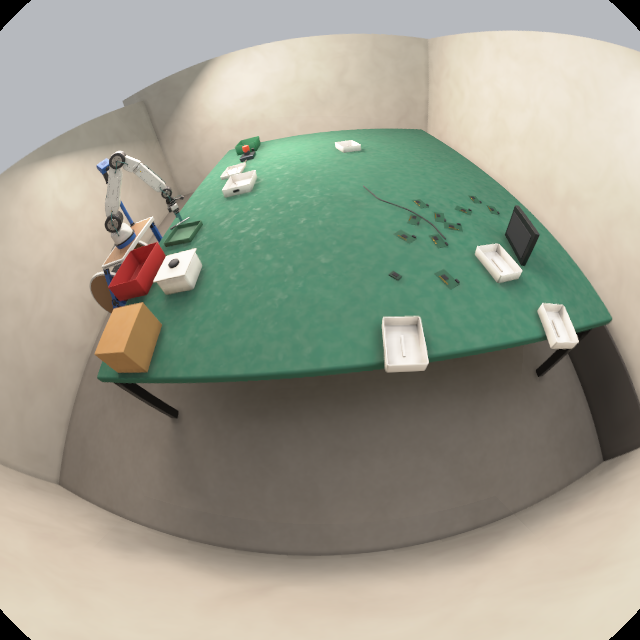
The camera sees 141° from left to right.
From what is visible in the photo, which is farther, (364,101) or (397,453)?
(364,101)

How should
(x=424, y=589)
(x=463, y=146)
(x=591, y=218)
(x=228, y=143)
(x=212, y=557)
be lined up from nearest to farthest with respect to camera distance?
(x=424, y=589) → (x=212, y=557) → (x=591, y=218) → (x=463, y=146) → (x=228, y=143)

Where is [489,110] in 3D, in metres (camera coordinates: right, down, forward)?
(1.755, -2.169, 1.650)

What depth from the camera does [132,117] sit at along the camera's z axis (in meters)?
2.257

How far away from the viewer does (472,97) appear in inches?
70.96

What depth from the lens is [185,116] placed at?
2798mm

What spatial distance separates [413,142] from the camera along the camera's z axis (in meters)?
2.203

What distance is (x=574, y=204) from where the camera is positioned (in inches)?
43.55

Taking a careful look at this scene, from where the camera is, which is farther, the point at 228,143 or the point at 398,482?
the point at 228,143

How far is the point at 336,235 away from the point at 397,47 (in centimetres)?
373.0

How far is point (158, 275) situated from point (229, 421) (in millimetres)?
963

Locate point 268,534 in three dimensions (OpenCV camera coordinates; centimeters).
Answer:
(-27.7, 115.3, 104.5)

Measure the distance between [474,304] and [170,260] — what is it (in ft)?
4.577

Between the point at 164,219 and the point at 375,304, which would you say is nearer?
the point at 375,304

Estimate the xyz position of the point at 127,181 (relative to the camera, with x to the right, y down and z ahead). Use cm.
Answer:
(-261.3, -188.0, 249.0)

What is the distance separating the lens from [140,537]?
78.6cm

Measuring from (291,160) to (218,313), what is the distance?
178.3 centimetres

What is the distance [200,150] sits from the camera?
10.929ft

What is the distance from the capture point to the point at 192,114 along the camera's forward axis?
9.184 feet

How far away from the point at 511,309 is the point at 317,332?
2.586ft

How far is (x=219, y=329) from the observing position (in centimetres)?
96.5

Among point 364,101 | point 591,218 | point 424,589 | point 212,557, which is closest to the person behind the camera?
point 424,589

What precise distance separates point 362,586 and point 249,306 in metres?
1.145
